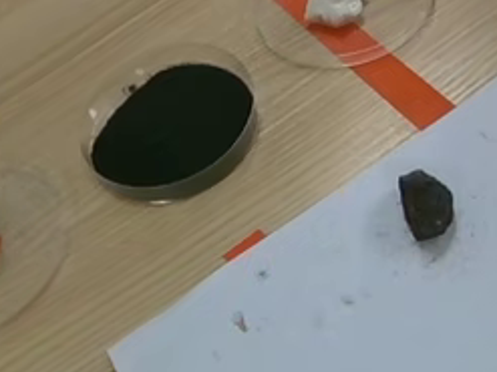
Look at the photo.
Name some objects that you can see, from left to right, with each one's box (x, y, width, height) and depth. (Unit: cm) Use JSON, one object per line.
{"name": "petri dish with black powder", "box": [82, 44, 176, 159], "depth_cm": 38.9}
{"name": "dark rock", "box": [398, 171, 57, 70], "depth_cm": 30.5}

